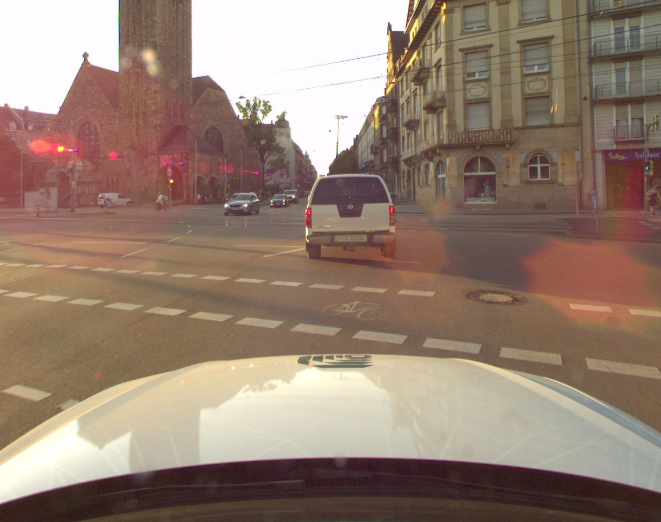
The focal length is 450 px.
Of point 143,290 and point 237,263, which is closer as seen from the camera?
point 143,290

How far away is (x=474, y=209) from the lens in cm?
3226

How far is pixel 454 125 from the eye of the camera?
31852 mm

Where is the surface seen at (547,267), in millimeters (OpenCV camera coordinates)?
(3941, 89, 8398)

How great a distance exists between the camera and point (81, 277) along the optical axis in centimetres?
859

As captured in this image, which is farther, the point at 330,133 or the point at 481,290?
the point at 330,133

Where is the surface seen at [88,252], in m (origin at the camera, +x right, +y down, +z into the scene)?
(-6.43, -0.25, 12.17)

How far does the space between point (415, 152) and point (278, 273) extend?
3635cm

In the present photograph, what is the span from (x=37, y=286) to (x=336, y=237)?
5222 mm

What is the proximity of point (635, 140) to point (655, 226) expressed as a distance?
49.8 ft

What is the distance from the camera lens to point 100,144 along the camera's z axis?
204ft

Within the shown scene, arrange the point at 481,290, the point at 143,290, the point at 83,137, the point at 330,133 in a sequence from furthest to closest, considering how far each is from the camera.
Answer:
the point at 83,137
the point at 330,133
the point at 143,290
the point at 481,290

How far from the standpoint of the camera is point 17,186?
65828 mm

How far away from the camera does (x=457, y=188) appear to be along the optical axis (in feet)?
107

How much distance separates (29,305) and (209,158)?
184 feet

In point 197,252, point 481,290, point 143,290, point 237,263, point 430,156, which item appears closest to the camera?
point 481,290

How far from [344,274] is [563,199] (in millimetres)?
26859

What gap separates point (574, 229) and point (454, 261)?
29.2 feet

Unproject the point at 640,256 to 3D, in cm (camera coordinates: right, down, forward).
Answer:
(646, -12, 960)

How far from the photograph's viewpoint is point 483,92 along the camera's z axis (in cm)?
3081

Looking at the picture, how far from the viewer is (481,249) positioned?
1093 centimetres

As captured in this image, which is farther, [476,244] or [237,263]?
[476,244]

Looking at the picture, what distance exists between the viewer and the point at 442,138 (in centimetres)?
3501
